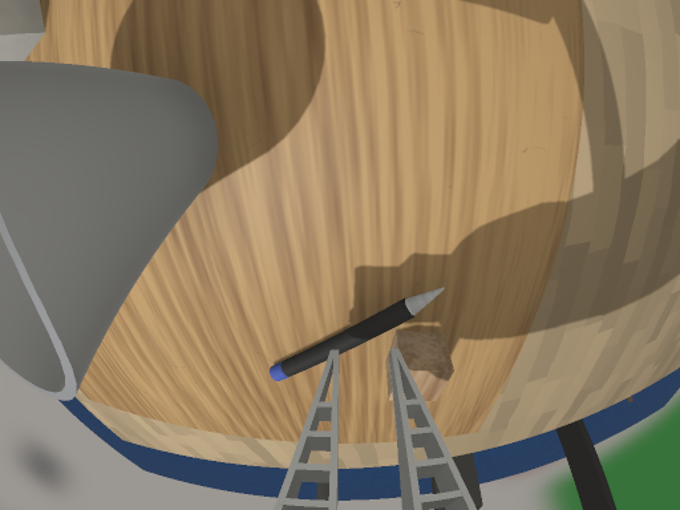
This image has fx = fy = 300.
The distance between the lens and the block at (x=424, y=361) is 137 mm.
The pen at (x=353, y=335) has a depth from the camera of 146 mm.
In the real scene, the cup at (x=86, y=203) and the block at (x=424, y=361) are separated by 143 mm, point to point.
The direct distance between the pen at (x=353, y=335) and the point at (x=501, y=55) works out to 141 mm.
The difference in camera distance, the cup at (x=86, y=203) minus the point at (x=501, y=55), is -48 mm.
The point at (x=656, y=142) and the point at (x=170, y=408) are 407 mm apart.
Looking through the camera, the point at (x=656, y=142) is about 89 mm away.
